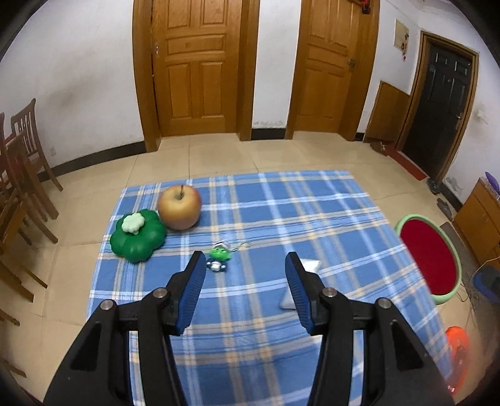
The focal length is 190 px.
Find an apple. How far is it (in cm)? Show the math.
Position in the image: (179, 205)
Endpoints: (175, 230), (182, 184)
Apparent size = sqrt((182 - 175)**2 + (230 - 184)**2) = 47 px
True size ~ 6.8 cm
Distance from the camera = focal length * true size / apparent size = 190 * 6.8 / 47 = 27.5 cm
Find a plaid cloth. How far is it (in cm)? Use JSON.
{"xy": [243, 350], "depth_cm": 17.2}
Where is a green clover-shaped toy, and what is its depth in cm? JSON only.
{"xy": [136, 247], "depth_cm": 23.4}
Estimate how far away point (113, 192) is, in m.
1.169
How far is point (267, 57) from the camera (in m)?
1.223
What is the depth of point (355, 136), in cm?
204.4
